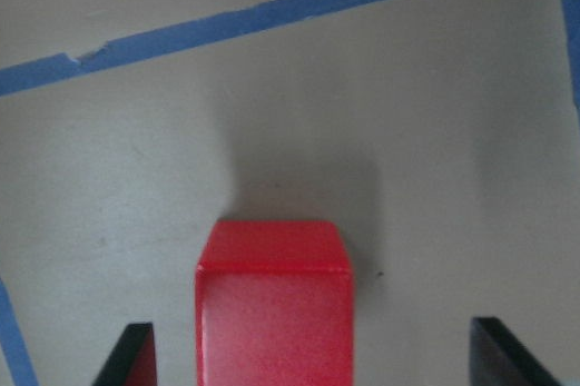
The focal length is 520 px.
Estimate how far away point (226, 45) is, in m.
0.196
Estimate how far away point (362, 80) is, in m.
0.197
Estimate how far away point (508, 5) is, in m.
0.193
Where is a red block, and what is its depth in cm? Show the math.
Position in the image: (274, 280)
Opposite edges: (196, 316), (352, 316)
Apparent size = 352 - 196 = 156 px
True size: about 4.9 cm
Depth = focal length * true size / apparent size = 520 * 4.9 / 156 = 16.3 cm
